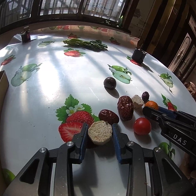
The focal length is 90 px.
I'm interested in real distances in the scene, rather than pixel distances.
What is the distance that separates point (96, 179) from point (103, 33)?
0.667 m

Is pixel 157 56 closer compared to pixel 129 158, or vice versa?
pixel 129 158

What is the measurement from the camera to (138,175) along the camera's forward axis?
40 millimetres

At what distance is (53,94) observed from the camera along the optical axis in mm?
154

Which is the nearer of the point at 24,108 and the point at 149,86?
the point at 24,108

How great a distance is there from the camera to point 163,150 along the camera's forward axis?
12.4 centimetres

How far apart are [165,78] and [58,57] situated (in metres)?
0.449

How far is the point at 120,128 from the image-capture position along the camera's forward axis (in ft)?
0.460

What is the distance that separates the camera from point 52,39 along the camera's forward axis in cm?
37.5

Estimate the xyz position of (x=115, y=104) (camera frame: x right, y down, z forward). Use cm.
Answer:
(3.3, 1.2, 17.3)

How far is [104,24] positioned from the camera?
0.925 m

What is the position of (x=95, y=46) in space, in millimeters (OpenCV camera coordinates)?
(-12, -209, 334)

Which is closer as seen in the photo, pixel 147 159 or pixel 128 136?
pixel 147 159

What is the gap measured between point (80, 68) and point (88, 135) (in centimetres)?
17.2

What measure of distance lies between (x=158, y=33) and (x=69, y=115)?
149.3 centimetres

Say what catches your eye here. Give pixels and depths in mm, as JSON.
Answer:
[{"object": "table", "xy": [70, 78], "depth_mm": 191}, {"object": "bigger date", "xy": [125, 108], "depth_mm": 145}, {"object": "dark red date", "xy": [108, 117], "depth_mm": 131}, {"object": "cherry tomato", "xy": [142, 126], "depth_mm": 127}]

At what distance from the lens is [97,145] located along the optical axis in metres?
0.114

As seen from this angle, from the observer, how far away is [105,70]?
24.5 cm
